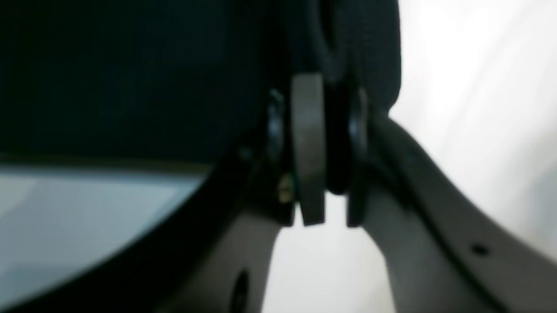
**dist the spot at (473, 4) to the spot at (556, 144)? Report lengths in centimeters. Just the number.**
10.1

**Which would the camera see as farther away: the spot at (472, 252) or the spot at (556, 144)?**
spot at (556, 144)

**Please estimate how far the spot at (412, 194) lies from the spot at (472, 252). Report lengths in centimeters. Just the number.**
1.7

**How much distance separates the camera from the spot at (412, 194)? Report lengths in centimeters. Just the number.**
6.8

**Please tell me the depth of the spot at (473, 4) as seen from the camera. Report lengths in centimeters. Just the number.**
15.5

